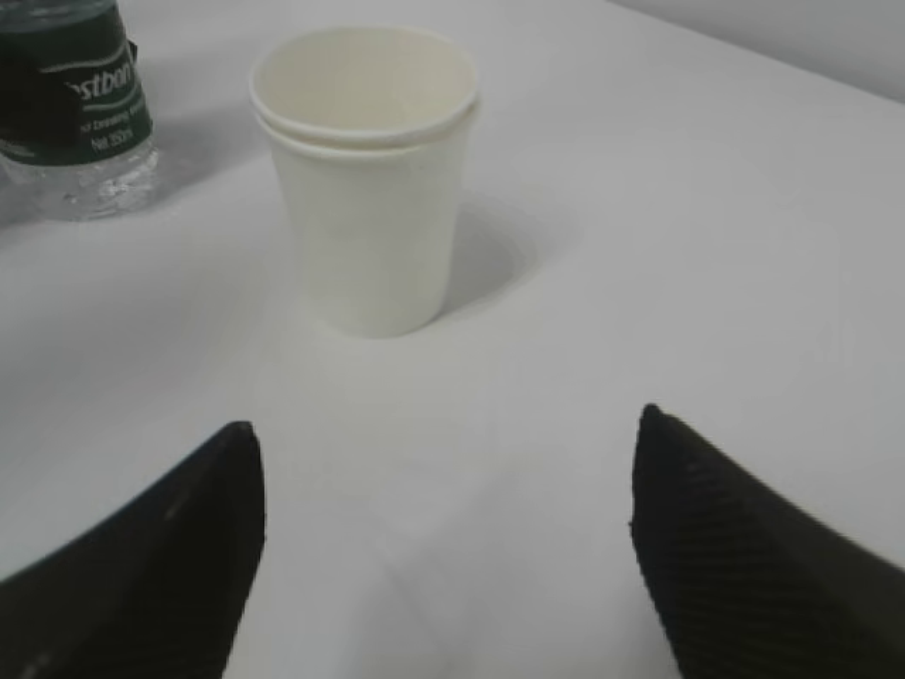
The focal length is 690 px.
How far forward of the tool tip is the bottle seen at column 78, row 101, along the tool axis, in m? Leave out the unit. 0.180
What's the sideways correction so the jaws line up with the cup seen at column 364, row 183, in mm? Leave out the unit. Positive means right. -23
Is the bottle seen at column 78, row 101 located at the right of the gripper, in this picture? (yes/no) no
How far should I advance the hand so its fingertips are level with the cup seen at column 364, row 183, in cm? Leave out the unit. 9.8
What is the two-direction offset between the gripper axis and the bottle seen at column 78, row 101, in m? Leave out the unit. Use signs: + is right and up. (-0.137, 0.037)
